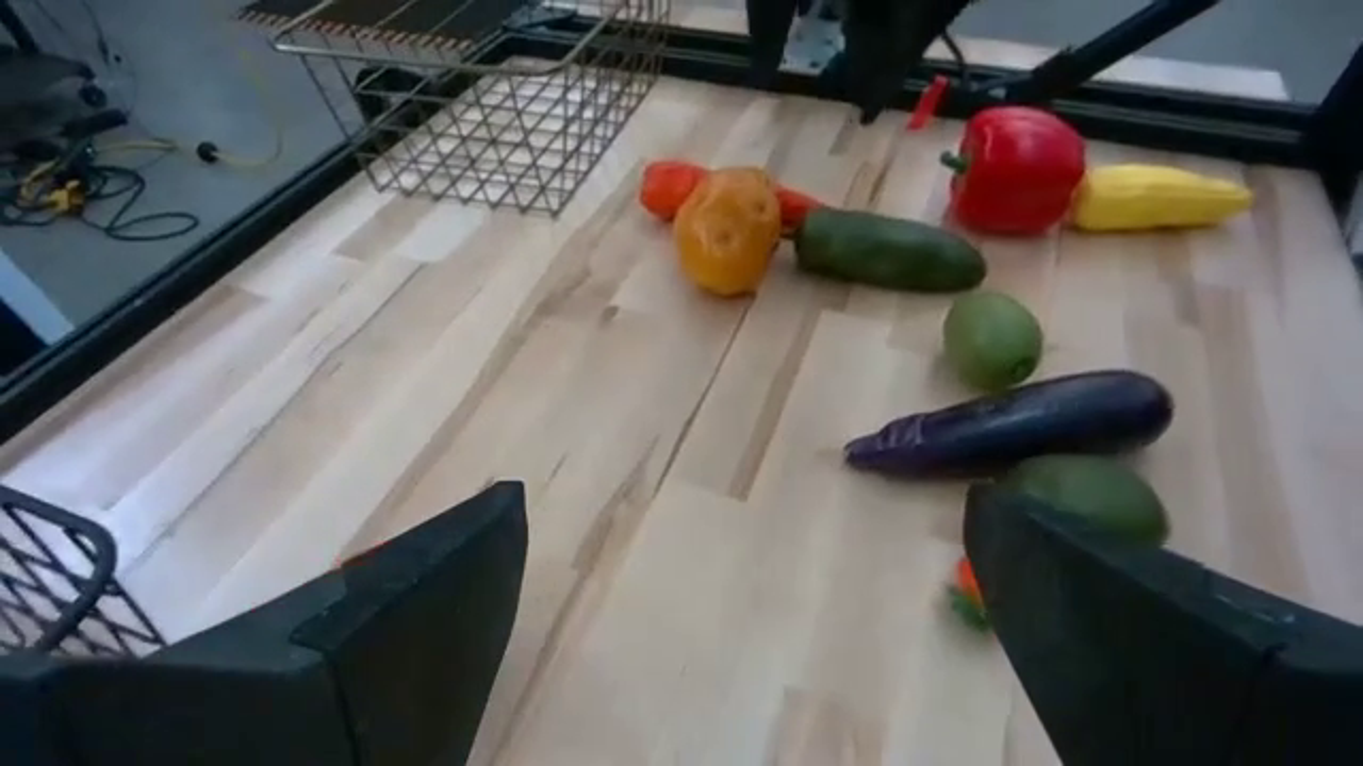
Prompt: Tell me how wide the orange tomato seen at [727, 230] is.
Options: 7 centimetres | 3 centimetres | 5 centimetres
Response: 7 centimetres

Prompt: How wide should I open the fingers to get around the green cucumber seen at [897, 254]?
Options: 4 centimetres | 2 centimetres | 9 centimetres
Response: 4 centimetres

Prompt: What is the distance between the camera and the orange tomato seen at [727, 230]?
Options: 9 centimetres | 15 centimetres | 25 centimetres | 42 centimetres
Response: 42 centimetres

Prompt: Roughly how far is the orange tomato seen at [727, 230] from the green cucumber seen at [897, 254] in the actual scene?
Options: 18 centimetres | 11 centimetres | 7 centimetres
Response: 11 centimetres

